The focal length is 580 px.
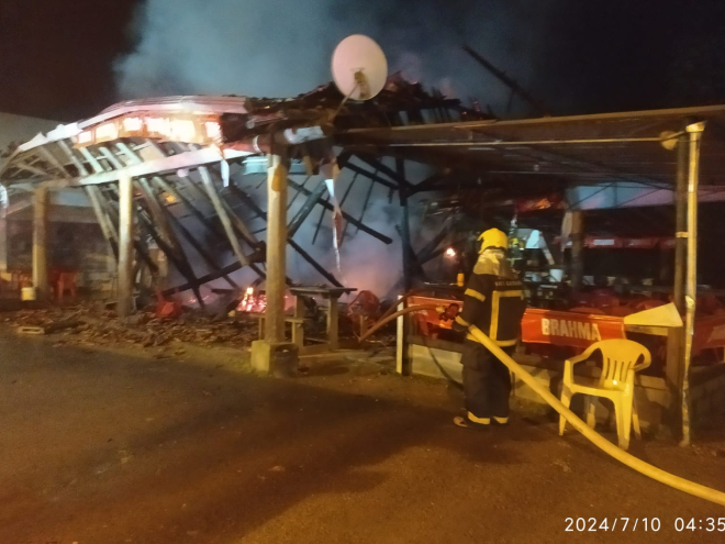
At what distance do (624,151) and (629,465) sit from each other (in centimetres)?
369

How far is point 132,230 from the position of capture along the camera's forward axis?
37.5 feet

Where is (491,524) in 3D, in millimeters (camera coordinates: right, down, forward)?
(850, 1663, 3795)

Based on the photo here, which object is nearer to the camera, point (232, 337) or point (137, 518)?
point (137, 518)

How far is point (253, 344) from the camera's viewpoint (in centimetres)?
798

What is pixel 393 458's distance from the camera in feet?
16.0

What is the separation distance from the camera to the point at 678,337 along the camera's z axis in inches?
208

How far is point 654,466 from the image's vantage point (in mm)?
4647

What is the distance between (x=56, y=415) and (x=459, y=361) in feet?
14.9

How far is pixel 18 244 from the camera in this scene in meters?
16.9

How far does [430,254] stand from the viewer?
472 inches

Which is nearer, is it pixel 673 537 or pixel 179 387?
pixel 673 537

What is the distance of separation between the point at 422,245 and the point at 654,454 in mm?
8197

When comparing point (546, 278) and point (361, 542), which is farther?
point (546, 278)

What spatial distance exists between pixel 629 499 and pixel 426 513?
1.54 m

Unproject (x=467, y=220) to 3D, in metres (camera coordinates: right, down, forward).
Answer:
(2.20, -1.08, 12.05)

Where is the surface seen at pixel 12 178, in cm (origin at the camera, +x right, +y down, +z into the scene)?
(-891, -238, 1468)

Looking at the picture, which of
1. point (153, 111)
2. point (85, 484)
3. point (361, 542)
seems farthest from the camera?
point (153, 111)

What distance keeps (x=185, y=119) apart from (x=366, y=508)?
6190 mm

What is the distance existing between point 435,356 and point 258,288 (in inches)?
223

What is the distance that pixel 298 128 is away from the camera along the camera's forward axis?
7.03 m

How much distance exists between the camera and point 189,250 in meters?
15.1

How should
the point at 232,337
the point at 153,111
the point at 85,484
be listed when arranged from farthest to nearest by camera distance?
the point at 232,337
the point at 153,111
the point at 85,484
